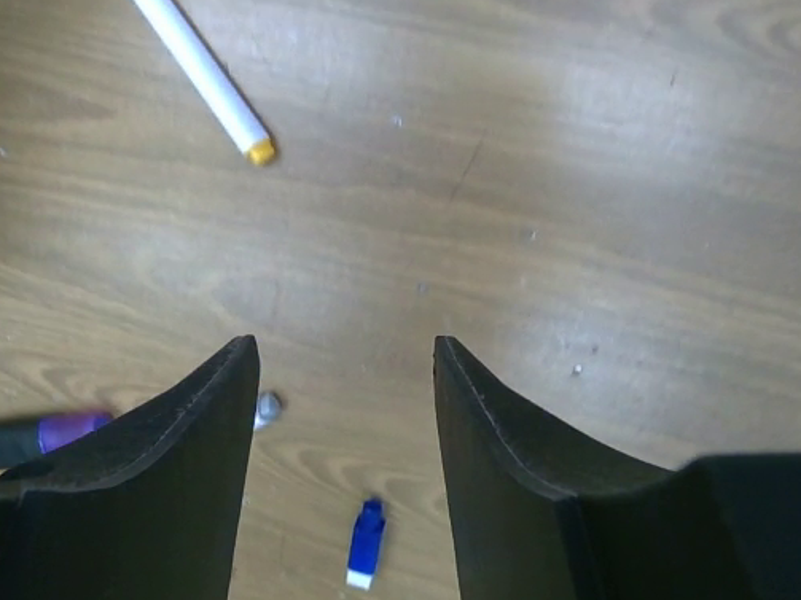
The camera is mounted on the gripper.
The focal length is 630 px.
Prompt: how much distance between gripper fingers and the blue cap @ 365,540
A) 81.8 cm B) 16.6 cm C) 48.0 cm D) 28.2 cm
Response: B

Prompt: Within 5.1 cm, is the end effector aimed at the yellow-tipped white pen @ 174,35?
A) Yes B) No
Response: B

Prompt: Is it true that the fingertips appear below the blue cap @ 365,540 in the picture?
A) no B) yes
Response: A

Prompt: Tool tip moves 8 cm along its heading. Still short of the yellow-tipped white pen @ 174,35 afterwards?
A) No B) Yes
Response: B

